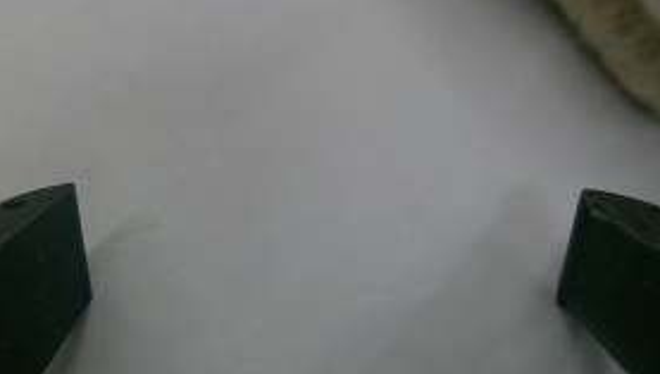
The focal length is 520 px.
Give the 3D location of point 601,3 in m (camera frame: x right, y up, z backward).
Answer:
(0.062, 0.042, -0.127)

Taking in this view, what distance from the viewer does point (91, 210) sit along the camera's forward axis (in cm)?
10.2

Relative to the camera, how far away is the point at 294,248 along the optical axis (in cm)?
10.2

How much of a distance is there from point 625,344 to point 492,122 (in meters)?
0.058

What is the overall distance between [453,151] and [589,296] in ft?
0.141

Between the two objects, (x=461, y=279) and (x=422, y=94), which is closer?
(x=461, y=279)

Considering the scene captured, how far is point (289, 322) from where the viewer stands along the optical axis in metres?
0.095

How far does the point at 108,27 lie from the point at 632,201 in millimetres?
117

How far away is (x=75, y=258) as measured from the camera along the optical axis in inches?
3.17

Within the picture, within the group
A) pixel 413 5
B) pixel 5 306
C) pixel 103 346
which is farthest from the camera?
pixel 413 5

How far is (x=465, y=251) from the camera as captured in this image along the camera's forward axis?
10.6 cm

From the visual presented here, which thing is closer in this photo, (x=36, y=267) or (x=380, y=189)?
(x=36, y=267)

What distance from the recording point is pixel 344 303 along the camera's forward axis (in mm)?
98

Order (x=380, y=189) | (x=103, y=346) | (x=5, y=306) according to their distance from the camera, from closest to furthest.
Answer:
(x=5, y=306) < (x=103, y=346) < (x=380, y=189)

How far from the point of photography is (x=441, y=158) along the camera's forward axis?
11.6 centimetres

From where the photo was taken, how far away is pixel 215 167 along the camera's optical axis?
0.110 m

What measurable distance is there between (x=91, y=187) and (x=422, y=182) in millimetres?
70

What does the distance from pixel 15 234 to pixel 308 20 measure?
0.292 feet

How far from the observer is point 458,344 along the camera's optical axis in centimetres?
9.6

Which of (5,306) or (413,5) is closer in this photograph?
(5,306)

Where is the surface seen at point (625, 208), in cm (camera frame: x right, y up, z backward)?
(4.4, -0.3, -8.1)

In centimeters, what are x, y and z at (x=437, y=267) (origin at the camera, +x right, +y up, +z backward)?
(2.1, -1.6, -10.3)

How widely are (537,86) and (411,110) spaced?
32 mm
